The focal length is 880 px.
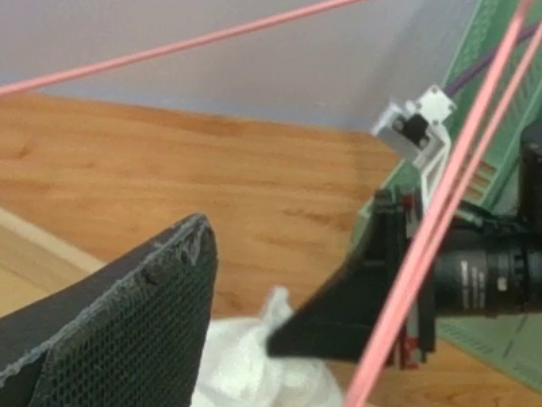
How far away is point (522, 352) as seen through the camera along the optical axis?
73.2 cm

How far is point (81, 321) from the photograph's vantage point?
4.14 inches

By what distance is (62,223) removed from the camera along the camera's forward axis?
0.810m

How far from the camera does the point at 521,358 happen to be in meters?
0.736

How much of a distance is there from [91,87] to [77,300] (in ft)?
2.753

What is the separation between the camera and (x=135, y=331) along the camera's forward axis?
11.7cm

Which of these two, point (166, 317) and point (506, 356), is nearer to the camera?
point (166, 317)

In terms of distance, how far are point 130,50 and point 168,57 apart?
3.6cm

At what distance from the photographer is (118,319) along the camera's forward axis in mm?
111

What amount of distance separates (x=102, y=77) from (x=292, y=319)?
45.4cm

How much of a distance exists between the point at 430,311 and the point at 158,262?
410 mm

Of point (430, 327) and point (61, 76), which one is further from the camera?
point (61, 76)

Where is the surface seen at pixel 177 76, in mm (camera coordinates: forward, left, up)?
(917, 90, 130)

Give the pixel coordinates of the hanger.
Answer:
(437, 204)

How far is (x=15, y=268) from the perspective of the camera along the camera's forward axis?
2.463 feet

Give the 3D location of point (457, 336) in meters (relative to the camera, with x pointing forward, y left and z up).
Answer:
(0.763, -0.164, -0.116)

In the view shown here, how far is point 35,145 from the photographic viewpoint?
0.870m

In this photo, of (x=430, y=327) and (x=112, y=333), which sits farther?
(x=430, y=327)
